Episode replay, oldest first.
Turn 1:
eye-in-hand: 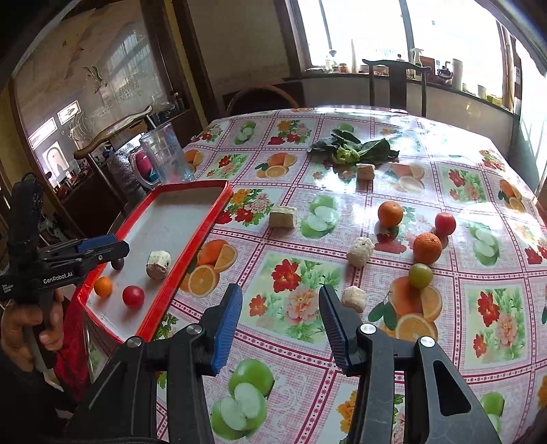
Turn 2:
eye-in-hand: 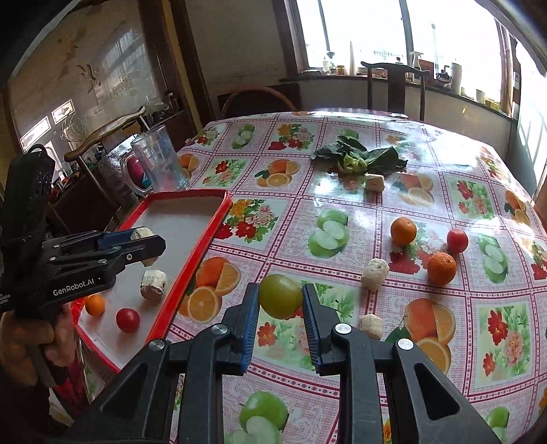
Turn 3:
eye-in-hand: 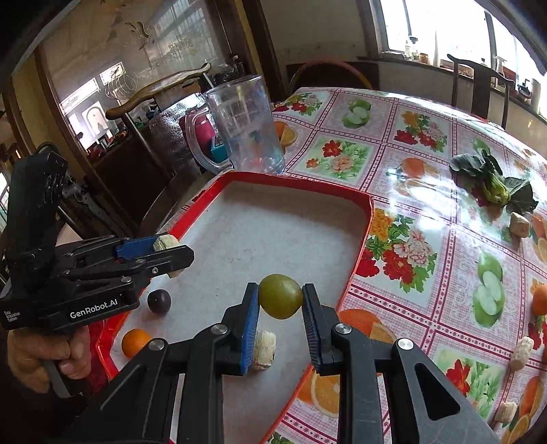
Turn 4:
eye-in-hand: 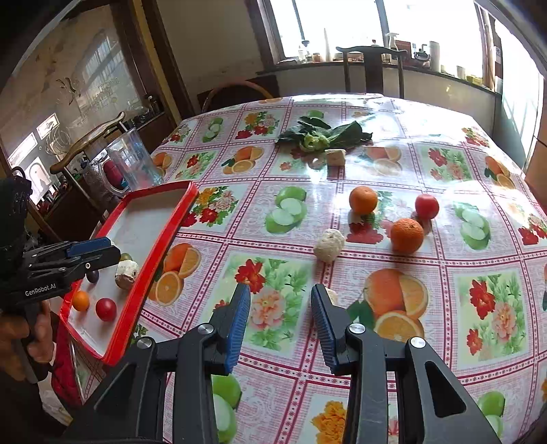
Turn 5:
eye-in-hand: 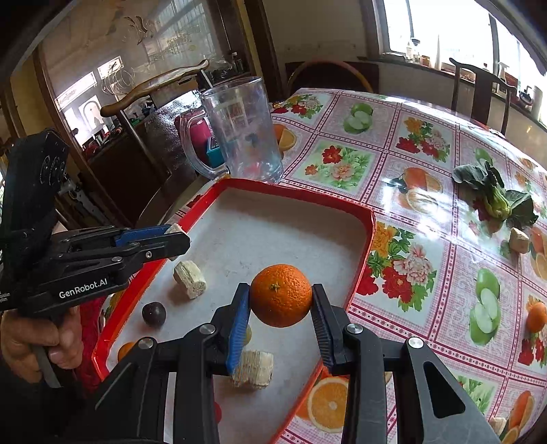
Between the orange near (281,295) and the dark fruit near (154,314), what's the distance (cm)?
15.4 centimetres
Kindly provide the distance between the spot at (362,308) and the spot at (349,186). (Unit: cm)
16.3 centimetres
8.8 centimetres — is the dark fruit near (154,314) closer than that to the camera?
No
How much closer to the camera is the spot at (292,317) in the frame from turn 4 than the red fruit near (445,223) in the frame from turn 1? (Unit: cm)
3.1 centimetres
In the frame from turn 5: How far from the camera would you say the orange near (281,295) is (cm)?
10.3 centimetres
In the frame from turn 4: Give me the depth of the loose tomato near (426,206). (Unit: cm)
19.7 centimetres
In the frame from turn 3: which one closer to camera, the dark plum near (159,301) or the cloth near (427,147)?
The dark plum
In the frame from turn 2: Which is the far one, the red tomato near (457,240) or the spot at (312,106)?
The spot at (312,106)
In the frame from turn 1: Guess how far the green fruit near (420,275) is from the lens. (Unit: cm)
17.4 centimetres
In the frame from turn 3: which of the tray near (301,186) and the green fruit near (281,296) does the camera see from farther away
The tray
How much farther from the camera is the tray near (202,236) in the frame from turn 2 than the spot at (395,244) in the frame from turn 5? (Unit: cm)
6.0 centimetres
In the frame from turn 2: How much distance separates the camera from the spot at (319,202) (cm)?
30.9 centimetres
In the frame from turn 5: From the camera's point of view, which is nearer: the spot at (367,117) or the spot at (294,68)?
The spot at (367,117)
